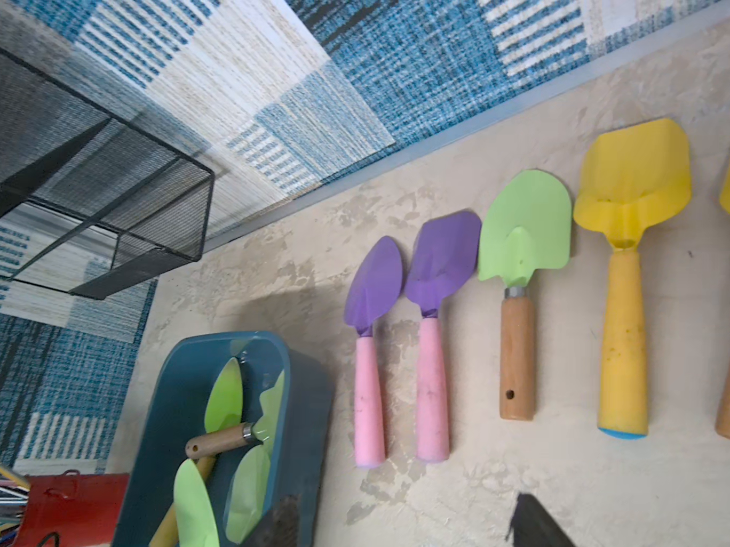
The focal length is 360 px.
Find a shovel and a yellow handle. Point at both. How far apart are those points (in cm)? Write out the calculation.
Shovel: pixel (527, 223), depth: about 27.9 cm
Yellow handle: pixel (623, 352), depth: about 20.7 cm
Offset across the image: about 9.2 cm
Depth offset = 27.9 - 20.7 = 7.2 cm
Straight-line distance = sqrt(offset across the image^2 + depth offset^2) = sqrt(9.2^2 + 7.2^2) = 11.7 cm
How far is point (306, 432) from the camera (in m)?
0.314
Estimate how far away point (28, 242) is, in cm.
63.5
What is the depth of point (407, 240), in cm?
36.4
